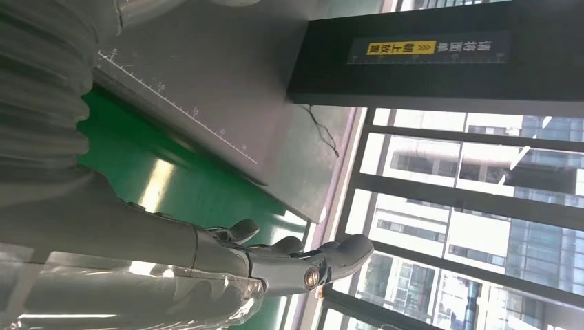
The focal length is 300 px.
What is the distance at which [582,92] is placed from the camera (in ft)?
1.029

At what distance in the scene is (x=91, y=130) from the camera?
28.7 cm

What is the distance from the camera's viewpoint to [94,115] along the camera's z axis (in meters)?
0.286
